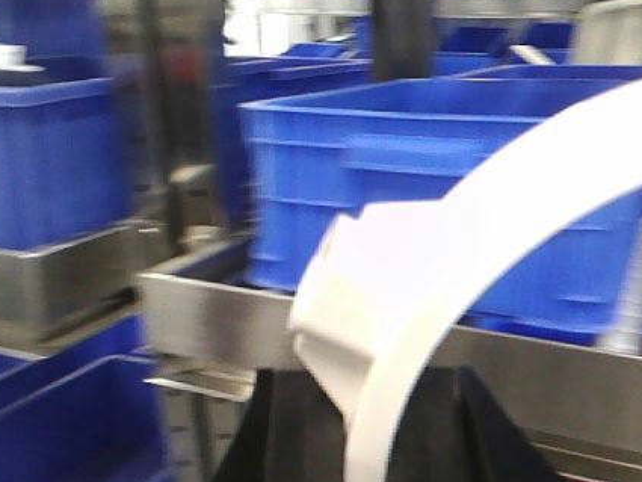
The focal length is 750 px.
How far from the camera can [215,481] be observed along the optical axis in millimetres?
91

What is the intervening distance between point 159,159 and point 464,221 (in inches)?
27.04

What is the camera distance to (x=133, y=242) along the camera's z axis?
79.5cm

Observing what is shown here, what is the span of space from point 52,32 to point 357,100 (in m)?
0.666

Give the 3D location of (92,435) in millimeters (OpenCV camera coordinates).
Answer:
(-404, 347, 1376)

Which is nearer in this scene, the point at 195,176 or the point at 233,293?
the point at 233,293

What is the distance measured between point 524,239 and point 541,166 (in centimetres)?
1.0

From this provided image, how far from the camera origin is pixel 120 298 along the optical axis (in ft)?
2.647

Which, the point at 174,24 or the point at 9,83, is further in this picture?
the point at 9,83

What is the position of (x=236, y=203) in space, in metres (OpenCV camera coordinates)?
(-0.092, -0.040, 0.814)

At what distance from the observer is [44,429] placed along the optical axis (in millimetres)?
1291

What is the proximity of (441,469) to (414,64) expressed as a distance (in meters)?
0.978

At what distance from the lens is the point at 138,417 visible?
1.386 m

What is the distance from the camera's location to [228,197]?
2.624 feet

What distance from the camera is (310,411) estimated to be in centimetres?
10.1

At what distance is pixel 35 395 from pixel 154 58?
769 millimetres

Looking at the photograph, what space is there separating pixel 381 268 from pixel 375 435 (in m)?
0.023

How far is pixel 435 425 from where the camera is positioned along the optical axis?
99 millimetres

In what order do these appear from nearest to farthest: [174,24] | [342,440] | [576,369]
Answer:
[342,440]
[576,369]
[174,24]

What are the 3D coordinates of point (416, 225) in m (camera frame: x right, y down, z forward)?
(0.013, -0.002, 0.105)

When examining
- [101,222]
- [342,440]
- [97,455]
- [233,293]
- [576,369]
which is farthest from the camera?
[97,455]

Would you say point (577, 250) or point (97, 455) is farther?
point (97, 455)

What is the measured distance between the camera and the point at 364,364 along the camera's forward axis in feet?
0.316
